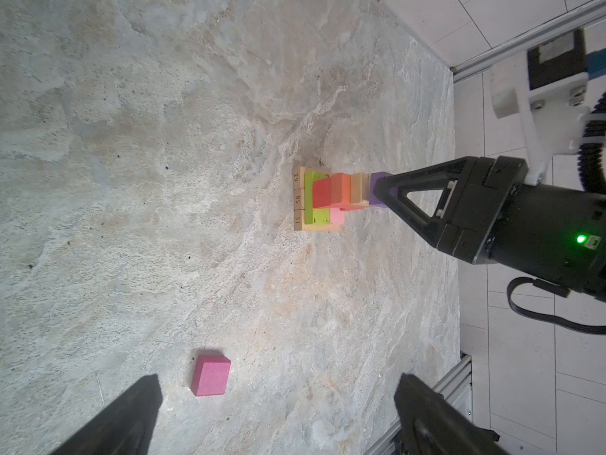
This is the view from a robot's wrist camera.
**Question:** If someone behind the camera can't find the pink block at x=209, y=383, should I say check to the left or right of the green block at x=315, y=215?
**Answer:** left

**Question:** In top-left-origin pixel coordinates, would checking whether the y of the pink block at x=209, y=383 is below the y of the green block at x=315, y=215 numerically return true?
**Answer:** no

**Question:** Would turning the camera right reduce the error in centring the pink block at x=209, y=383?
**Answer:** no

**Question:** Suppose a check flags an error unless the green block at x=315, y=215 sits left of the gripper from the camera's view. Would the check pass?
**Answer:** no

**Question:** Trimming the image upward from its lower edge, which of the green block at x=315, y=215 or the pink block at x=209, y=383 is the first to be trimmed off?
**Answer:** the pink block

